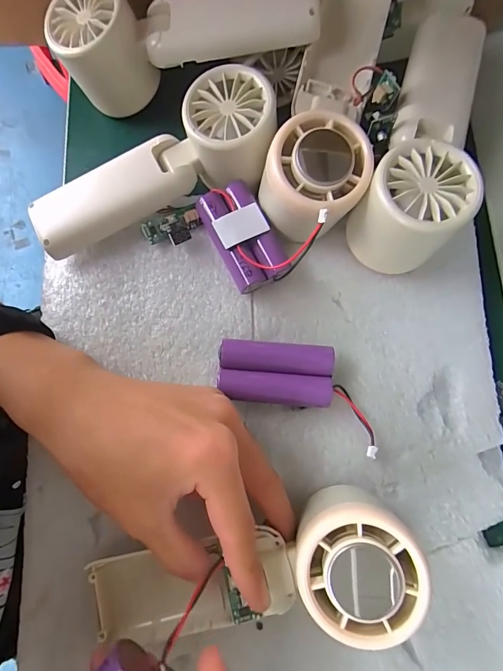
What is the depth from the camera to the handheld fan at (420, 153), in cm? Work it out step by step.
Edge pixels: (484, 23), (390, 276)
True size across the view ≈ 16.6 cm
Size in pixels = √((484 - 390)² + (276 - 23)²) = 270 px
Focal length ≈ 370 px
Depth = focal length · true size / size in pixels = 370 · 16.6 / 270 = 22.7 cm
